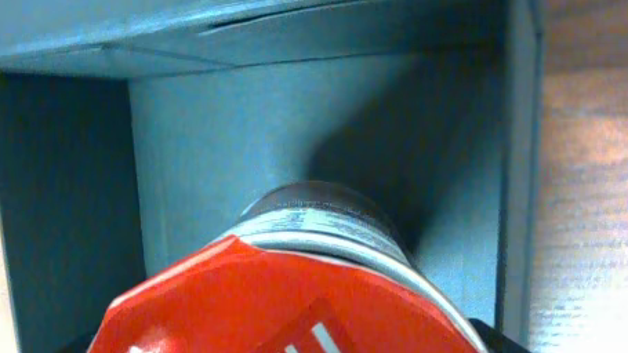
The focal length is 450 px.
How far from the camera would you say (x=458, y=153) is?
0.547ft

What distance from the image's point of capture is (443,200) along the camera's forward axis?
171mm

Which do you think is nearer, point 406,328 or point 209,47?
point 406,328

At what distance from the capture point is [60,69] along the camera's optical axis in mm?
181

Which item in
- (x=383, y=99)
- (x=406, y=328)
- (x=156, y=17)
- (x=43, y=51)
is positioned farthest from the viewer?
(x=383, y=99)

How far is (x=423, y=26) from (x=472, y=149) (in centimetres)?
5.4

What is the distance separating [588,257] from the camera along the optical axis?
156 mm

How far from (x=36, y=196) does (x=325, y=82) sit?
5.30 inches

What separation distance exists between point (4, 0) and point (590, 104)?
0.211 m

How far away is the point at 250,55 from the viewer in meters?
0.174

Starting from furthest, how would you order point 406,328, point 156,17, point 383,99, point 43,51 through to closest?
point 383,99, point 43,51, point 156,17, point 406,328

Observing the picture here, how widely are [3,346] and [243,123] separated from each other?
32.0 cm

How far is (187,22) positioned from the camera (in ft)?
0.395

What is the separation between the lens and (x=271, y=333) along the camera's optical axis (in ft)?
0.220

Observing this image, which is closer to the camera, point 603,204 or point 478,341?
point 478,341

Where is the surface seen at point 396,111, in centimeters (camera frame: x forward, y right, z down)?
(17.5, 3.1, -2.5)

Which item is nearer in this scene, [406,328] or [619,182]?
[406,328]

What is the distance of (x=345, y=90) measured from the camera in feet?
0.599

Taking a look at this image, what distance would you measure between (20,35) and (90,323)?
13.8cm

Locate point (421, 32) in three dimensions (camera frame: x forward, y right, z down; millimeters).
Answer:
(136, 32, -43)

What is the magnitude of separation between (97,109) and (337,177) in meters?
0.124

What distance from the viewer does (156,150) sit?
0.235m

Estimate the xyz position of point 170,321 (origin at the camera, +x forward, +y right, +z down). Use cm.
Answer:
(6.9, -2.3, 2.3)
